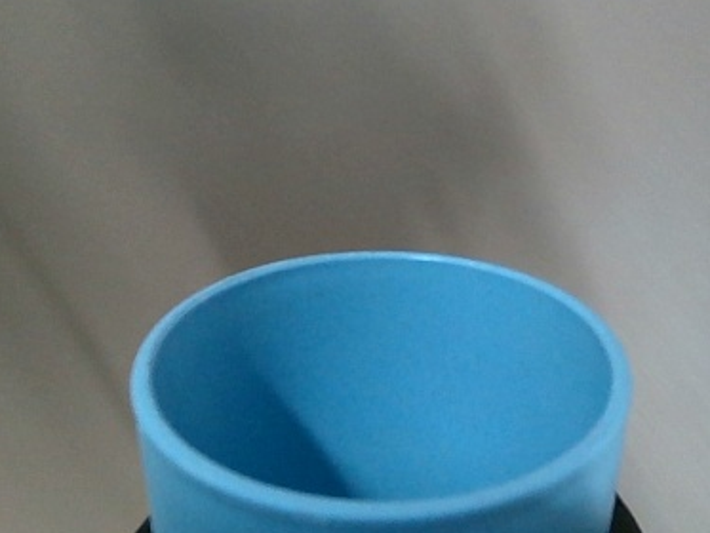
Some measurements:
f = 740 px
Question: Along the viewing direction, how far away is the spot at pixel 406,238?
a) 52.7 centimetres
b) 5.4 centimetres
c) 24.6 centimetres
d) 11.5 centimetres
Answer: c

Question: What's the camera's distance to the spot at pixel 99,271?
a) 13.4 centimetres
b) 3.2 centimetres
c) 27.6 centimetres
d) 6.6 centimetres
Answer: c

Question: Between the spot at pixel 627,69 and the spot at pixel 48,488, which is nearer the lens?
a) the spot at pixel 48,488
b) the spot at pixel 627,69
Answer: b

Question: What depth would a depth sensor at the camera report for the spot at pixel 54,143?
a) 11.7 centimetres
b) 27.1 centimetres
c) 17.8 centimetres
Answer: b

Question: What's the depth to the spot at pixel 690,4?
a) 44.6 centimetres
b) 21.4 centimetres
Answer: b

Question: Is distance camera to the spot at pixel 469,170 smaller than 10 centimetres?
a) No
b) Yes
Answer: a

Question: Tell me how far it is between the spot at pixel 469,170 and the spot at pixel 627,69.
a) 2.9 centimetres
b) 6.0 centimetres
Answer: b

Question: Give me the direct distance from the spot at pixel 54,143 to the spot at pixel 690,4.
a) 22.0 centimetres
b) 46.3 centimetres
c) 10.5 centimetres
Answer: a

